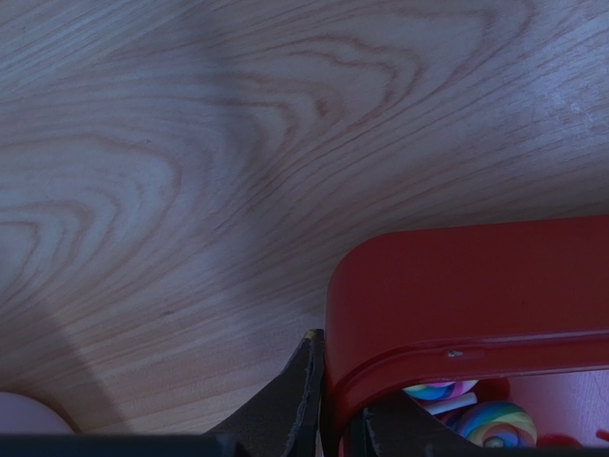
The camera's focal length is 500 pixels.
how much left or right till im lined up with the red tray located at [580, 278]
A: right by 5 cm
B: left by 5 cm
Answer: A
